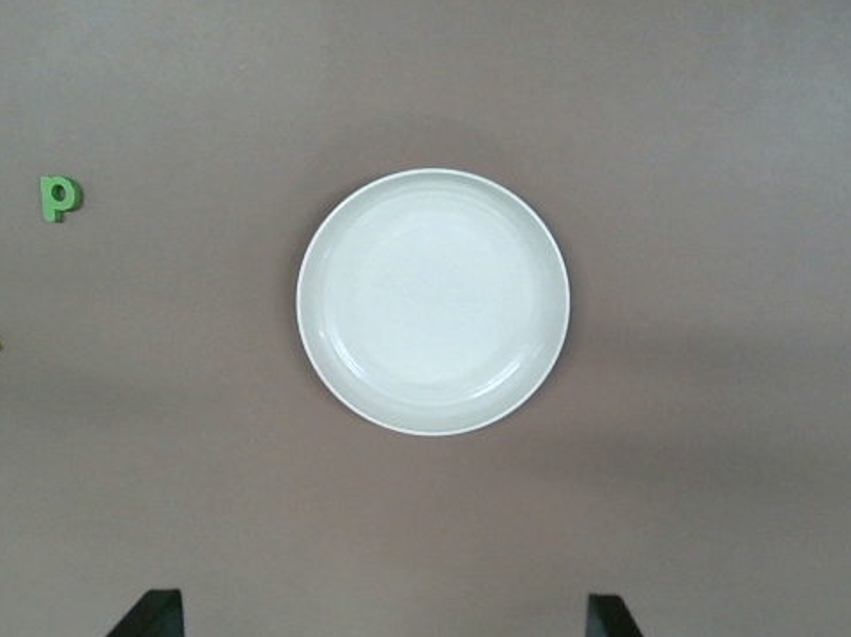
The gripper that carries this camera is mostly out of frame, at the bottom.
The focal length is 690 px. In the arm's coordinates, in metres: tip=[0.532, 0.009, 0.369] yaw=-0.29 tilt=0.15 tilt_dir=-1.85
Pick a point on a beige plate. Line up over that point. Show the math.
Beige plate: pixel (432, 301)
Spot straight below the gripper: (415, 311)
Error right in the image ~ 0.014 m
Error up in the image ~ 0.007 m
Image right, in the arm's axes = (cos(yaw), sin(yaw)) = (cos(-0.29), sin(-0.29)) = (0.958, -0.286)
Image up, in the arm's axes = (-sin(yaw), cos(yaw)) = (0.286, 0.958)
Move = error right * image right + error up * image up = 0.014 * (0.958, -0.286) + 0.007 * (0.286, 0.958) = (0.015, 0.003) m
New position = tip + move = (0.532, 0.009) + (0.015, 0.003) = (0.547, 0.012) m
Distance to move = sqrt(0.015**2 + 0.003**2) = 0.015 m
Lined up before moving (within 0.02 m)? 0.015 < 0.02, so yes
